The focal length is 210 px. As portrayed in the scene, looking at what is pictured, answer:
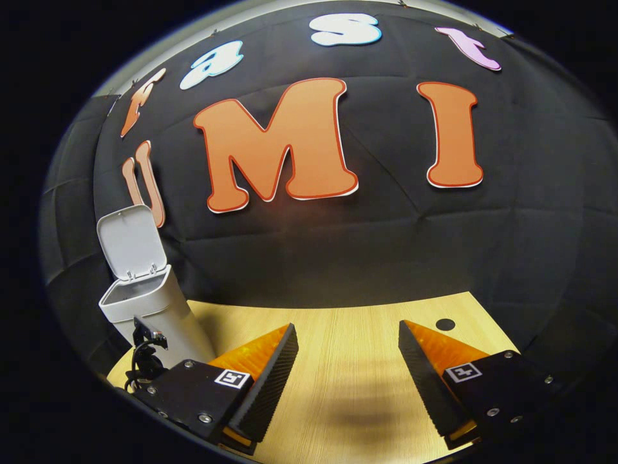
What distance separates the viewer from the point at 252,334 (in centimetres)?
54.6

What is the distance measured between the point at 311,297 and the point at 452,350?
1.956 feet

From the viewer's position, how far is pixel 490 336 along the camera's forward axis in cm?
33.2

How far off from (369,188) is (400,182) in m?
0.084

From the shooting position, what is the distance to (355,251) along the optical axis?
1.834ft

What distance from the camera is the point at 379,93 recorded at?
1.265 ft

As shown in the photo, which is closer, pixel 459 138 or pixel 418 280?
pixel 459 138

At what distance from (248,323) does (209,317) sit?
0.171 metres

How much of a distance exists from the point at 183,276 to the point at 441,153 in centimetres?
98.4

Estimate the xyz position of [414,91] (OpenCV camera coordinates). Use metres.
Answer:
(0.249, -0.420, 0.360)

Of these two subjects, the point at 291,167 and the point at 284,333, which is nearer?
the point at 284,333

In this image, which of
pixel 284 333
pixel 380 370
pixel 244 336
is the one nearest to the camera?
pixel 284 333

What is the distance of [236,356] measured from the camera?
10.0 cm

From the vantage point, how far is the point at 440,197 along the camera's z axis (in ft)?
1.510

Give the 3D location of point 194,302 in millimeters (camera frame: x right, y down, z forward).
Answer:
(-504, 329, 737)

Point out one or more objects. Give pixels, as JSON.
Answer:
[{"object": "bin", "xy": [152, 306]}]

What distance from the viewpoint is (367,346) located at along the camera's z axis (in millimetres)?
448

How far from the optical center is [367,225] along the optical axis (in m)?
0.525
